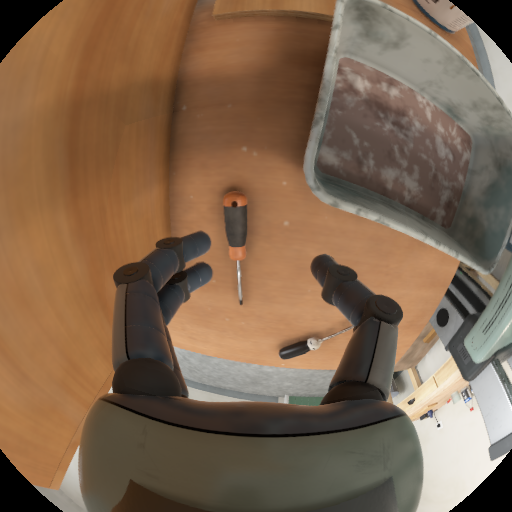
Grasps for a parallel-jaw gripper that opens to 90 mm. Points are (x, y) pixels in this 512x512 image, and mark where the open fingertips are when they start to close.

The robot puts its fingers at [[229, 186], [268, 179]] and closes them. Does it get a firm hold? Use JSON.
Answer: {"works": false, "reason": "finger_hits_object"}

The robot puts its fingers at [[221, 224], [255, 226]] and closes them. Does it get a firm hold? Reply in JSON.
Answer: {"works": true}

